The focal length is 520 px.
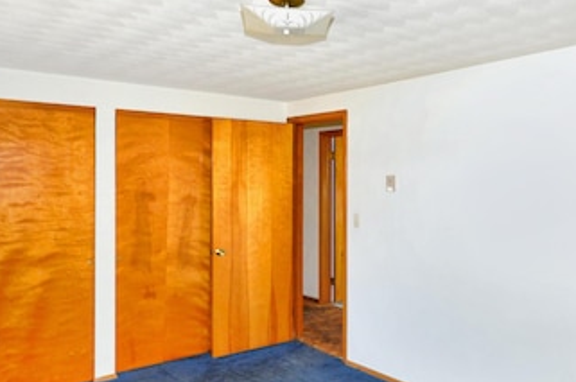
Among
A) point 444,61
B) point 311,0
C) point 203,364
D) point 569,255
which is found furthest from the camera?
point 203,364

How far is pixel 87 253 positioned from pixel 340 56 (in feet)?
8.07

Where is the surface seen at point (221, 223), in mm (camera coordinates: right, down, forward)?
(-533, 290, 4720)

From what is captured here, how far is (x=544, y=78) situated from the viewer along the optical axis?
113 inches

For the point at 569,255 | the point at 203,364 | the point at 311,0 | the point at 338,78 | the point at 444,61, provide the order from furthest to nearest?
1. the point at 203,364
2. the point at 338,78
3. the point at 444,61
4. the point at 569,255
5. the point at 311,0

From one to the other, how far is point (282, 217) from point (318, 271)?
1854 mm

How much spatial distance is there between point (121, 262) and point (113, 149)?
0.89m

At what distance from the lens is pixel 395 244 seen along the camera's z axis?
395cm

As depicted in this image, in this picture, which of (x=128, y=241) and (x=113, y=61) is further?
(x=128, y=241)

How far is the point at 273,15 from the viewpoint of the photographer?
2274 mm

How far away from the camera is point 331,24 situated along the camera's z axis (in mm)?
2541

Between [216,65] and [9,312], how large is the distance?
2.23m

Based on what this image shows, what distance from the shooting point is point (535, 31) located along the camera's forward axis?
2517mm

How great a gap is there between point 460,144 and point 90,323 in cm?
306

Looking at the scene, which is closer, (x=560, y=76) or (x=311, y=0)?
(x=311, y=0)

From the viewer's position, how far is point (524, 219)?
9.73 ft

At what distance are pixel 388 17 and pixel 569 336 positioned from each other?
1.98 meters

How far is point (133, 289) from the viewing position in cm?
448

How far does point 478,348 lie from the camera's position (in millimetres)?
3231

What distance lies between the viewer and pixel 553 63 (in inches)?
111

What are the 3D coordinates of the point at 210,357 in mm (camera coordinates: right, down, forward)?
(-637, 1468, 4709)

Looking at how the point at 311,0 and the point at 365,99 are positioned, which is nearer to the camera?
the point at 311,0

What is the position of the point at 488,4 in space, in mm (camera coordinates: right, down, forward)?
(871, -802, 2186)
